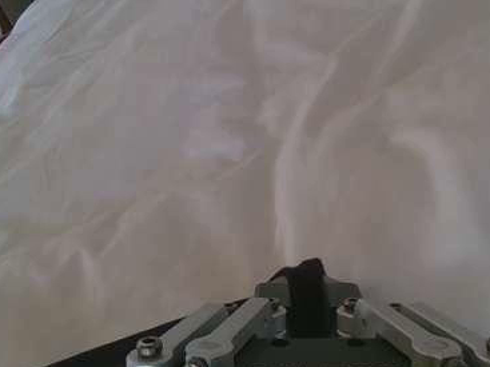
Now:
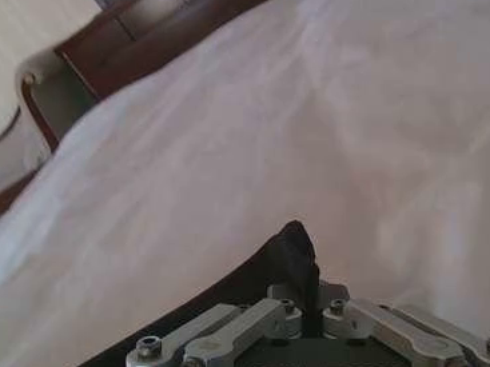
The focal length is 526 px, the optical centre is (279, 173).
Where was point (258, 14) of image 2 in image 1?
out of view
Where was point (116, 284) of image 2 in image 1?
[77, 136]
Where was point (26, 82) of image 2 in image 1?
out of view
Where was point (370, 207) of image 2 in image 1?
[261, 88]
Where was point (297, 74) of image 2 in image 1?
out of view
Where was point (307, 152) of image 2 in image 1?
[228, 47]
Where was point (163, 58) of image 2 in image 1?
out of view
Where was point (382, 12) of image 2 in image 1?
out of view
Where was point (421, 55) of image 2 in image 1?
out of view
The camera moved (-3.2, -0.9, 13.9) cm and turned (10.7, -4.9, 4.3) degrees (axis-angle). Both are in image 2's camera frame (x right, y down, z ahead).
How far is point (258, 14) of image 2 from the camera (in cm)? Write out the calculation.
Same point in image 1: out of view, so can't triangulate
Depth by eye ≈ 117.5 cm
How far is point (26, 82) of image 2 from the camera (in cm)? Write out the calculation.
Same point in image 1: out of view, so can't triangulate
Depth by eye ≈ 260.0 cm
